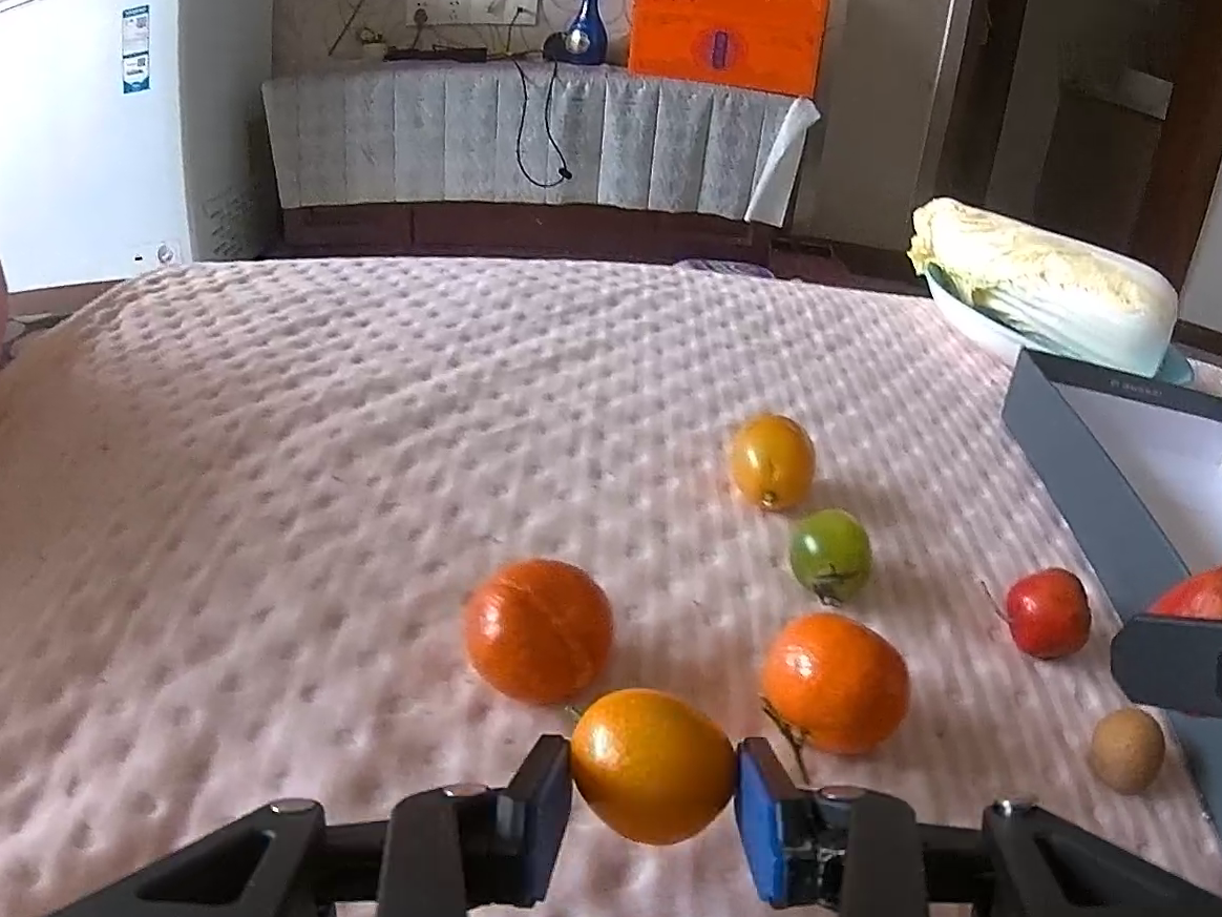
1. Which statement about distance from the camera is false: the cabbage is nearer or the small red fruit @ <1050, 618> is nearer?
The cabbage is nearer
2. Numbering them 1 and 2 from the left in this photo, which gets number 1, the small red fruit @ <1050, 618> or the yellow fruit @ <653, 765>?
The yellow fruit
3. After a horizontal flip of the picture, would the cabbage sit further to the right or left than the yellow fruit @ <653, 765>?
Left
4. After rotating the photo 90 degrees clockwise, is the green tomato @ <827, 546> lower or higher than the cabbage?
Higher
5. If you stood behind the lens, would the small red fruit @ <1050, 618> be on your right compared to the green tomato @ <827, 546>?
Yes
